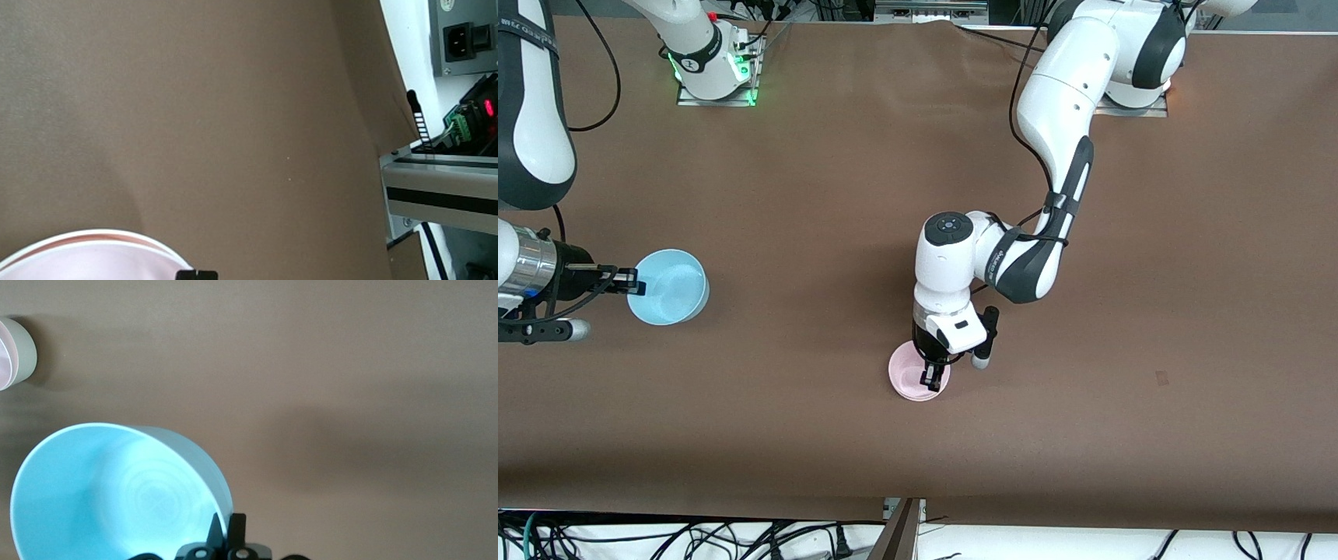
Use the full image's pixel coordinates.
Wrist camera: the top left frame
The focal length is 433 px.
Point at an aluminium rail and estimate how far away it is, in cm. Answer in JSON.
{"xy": [482, 189], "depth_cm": 26.3}
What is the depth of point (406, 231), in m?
0.342
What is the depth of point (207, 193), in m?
0.258
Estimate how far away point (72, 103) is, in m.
0.218
